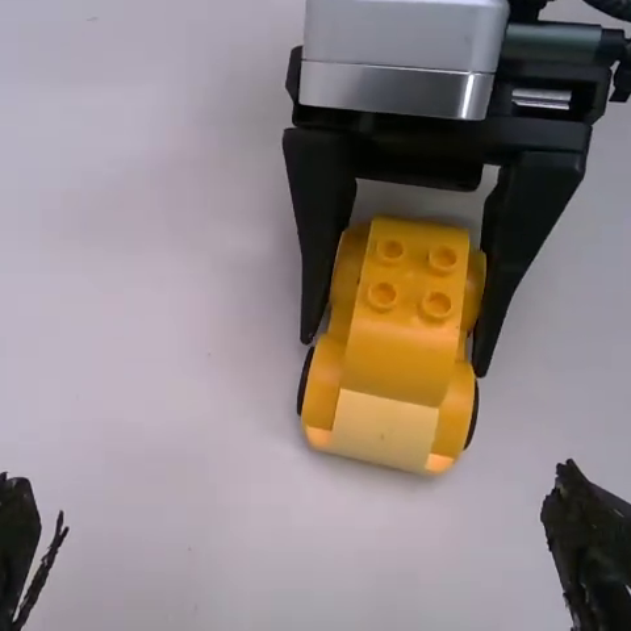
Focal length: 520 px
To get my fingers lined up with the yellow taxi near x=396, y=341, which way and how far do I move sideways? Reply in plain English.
3.5 cm right or so.
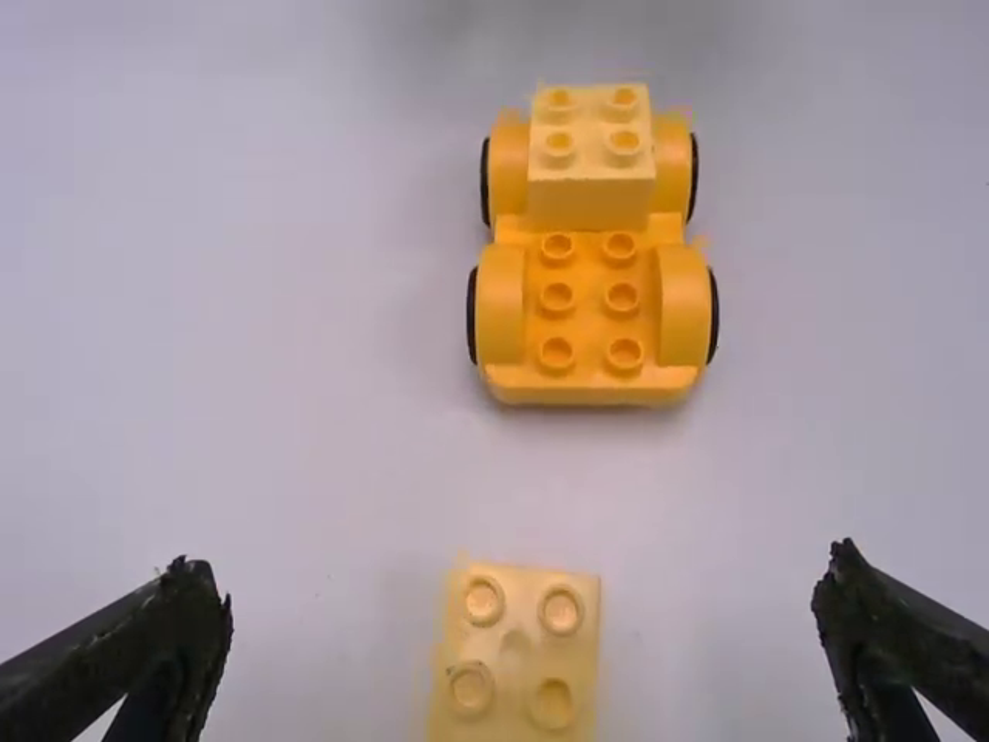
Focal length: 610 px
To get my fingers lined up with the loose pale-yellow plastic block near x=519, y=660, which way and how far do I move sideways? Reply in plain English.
0.2 cm right or so.
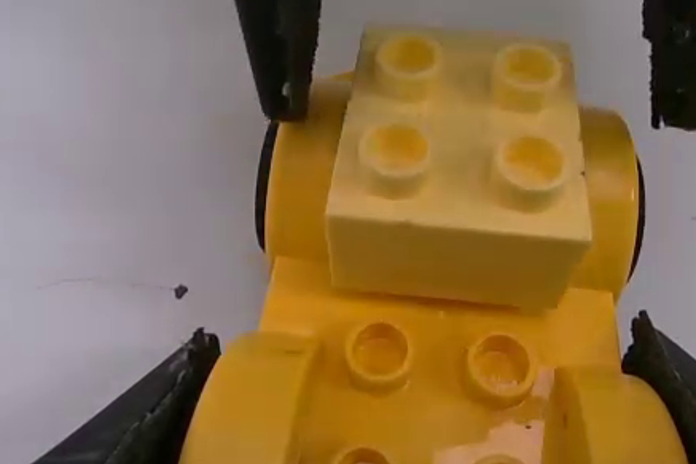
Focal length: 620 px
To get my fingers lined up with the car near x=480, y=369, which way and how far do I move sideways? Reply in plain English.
1.0 cm right or so.
